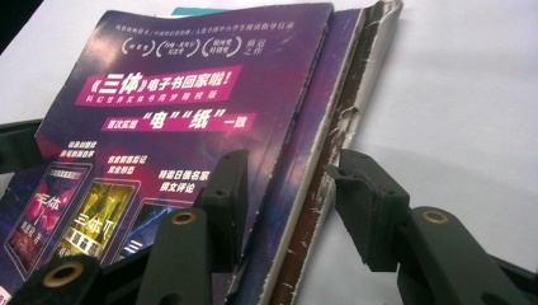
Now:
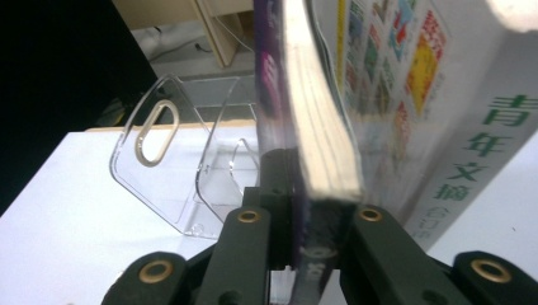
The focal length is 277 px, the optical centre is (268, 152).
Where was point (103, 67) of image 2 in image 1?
out of view
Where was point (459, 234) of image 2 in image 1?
out of view
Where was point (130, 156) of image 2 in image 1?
out of view
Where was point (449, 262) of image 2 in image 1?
out of view
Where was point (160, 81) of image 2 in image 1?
out of view
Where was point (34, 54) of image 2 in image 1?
out of view
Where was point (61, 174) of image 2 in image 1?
out of view
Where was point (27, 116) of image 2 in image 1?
out of view
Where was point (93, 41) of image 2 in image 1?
out of view
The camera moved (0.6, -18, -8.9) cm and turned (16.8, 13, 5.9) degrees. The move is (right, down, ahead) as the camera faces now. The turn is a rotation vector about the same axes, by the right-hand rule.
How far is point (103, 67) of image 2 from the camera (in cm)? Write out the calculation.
Same point in image 1: out of view, so can't triangulate
Depth ≈ 140.1 cm
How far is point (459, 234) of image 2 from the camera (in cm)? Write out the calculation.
Same point in image 1: out of view, so can't triangulate
Depth ≈ 26.7 cm
